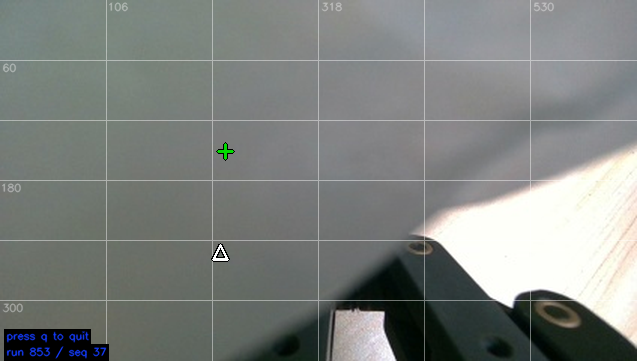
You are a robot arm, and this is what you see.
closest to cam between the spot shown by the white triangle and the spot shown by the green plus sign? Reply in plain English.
The spot shown by the white triangle is closest.
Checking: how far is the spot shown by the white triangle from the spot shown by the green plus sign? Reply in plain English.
Close to 46 mm.
